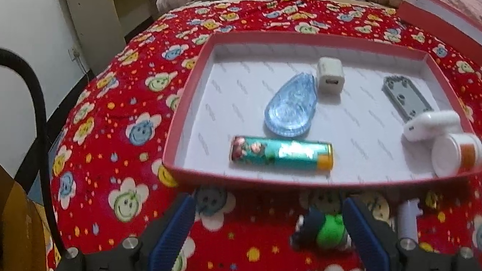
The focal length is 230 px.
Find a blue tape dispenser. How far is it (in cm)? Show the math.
Location: (291, 109)
Edges: (271, 98), (315, 111)
Span in the image = √((315 - 271)² + (111 - 98)²) = 46 px
Real span ≈ 4.1 cm
Distance = focal length × real span / span in the image = 230 × 4.1 / 46 = 20.5 cm
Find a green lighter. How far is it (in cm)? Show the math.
Location: (280, 152)
Edges: (230, 149), (333, 158)
Span in the image = √((333 - 230)² + (158 - 149)²) = 103 px
Real span ≈ 8.0 cm
Distance = focal length × real span / span in the image = 230 × 8.0 / 103 = 17.9 cm
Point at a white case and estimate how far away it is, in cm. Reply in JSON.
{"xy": [431, 124], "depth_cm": 15.6}
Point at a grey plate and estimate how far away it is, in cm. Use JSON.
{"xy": [407, 98], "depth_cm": 21.4}
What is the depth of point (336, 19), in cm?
39.5
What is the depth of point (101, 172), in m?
0.169
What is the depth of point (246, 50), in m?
0.254
